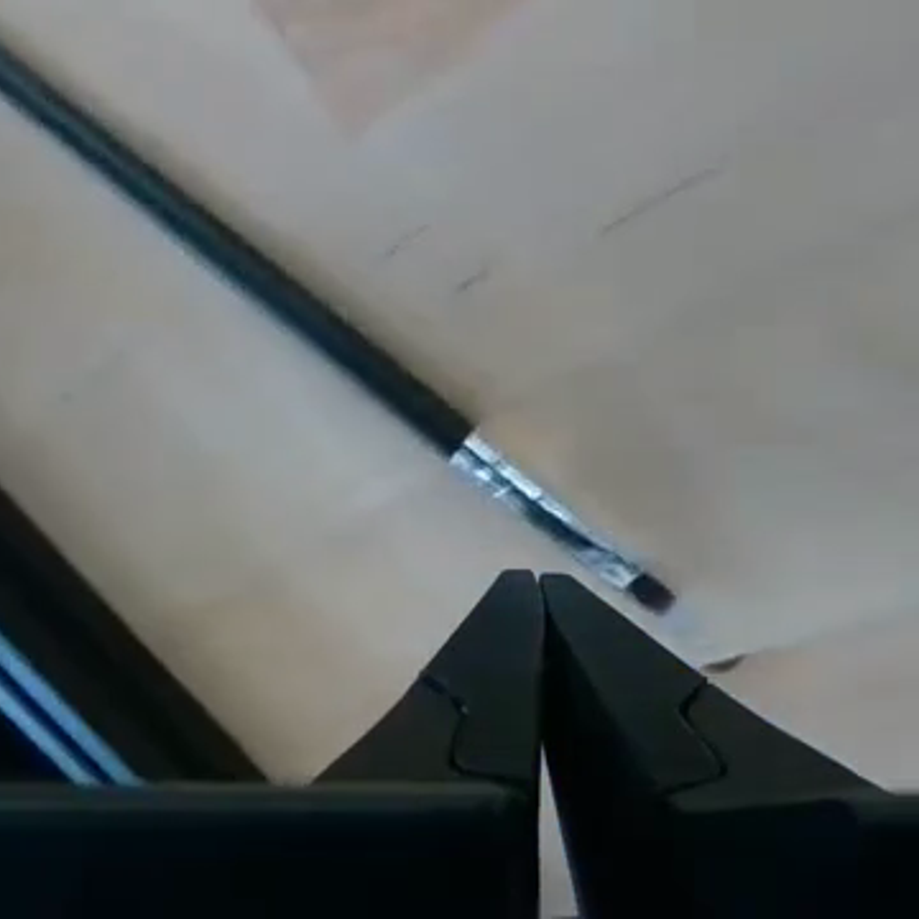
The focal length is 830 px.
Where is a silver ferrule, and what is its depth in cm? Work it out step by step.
Location: (509, 486)
Opposite edges: (460, 446), (630, 584)
Size in pixels = sqrt((630 - 460)^2 + (584 - 446)^2) = 219 px
True size: about 3.2 cm
Distance from the camera = focal length * true size / size in pixels = 830 * 3.2 / 219 = 12.1 cm
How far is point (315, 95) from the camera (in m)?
0.10
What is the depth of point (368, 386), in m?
0.12
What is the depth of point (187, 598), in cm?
15.9
